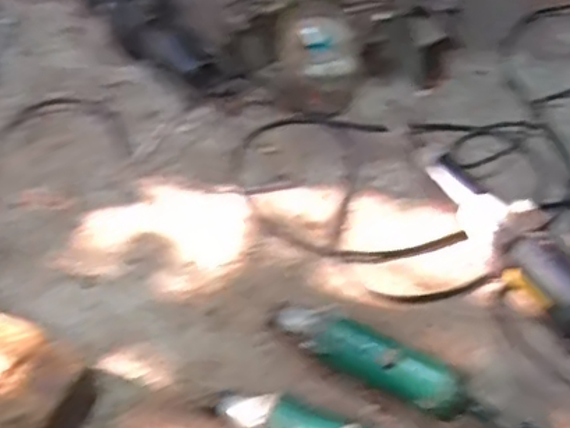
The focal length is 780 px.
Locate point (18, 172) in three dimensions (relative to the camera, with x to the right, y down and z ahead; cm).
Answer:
(-31.0, -5.0, 95.0)

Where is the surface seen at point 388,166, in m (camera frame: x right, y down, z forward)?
(0.119, -0.055, 0.894)

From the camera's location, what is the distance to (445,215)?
0.84 metres

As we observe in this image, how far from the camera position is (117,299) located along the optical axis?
820 mm

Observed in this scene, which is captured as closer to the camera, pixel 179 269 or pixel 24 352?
pixel 24 352

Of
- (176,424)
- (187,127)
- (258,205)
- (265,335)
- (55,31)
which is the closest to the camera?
(176,424)

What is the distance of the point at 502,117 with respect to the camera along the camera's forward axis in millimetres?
981

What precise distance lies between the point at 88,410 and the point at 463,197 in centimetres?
42.6

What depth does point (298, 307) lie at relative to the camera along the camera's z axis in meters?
0.78

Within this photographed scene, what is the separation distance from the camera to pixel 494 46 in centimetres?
104.3

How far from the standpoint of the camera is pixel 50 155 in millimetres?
964

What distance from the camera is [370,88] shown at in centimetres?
100.1

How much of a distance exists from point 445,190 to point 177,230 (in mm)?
297

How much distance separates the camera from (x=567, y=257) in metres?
0.76

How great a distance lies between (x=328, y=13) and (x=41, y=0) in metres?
0.47

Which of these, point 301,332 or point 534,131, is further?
point 534,131

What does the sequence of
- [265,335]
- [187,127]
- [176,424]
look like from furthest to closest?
[187,127] → [265,335] → [176,424]

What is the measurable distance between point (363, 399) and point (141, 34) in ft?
1.82

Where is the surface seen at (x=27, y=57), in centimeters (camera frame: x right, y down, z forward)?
(-35.0, -21.5, 109.7)

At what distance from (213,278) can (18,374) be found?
21.4 centimetres

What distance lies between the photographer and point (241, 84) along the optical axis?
3.172ft

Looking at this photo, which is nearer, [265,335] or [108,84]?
[265,335]

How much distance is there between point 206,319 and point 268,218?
148 mm
